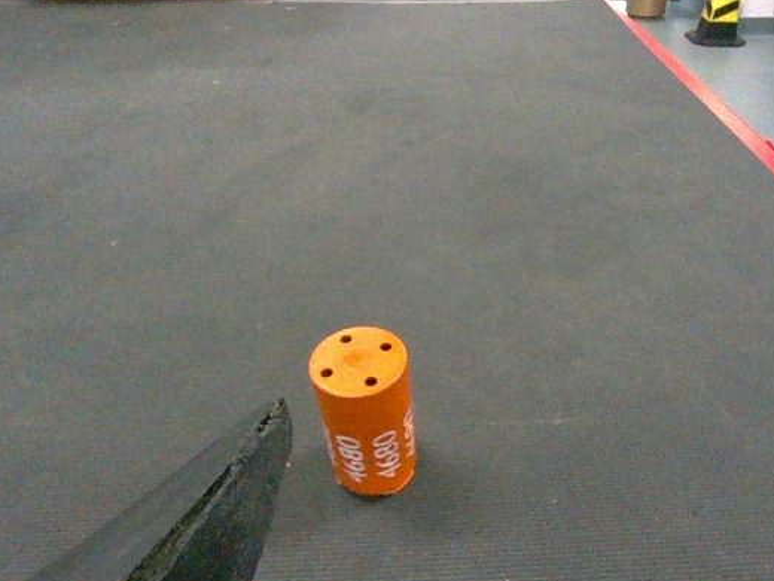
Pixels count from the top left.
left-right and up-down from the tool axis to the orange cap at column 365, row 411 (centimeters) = 5.4 left, then 11.2 down
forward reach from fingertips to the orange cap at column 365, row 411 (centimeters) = 12.2
